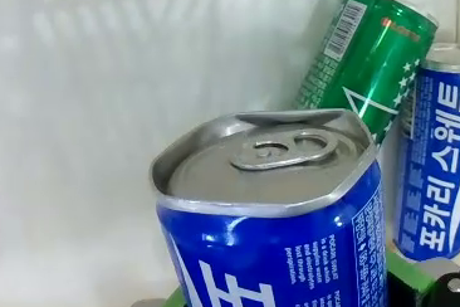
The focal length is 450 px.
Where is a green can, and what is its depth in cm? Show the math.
Pixel: (378, 38)
Edges: (323, 40), (411, 82)
Size in the image = √((411 − 323)² + (82 − 40)²) = 98 px
Real size ≈ 4.8 cm
Depth = focal length × real size ÷ size in the image = 450 × 4.8 ÷ 98 = 22.0 cm
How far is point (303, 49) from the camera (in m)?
0.244
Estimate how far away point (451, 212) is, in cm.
25.0
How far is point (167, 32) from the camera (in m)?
0.221
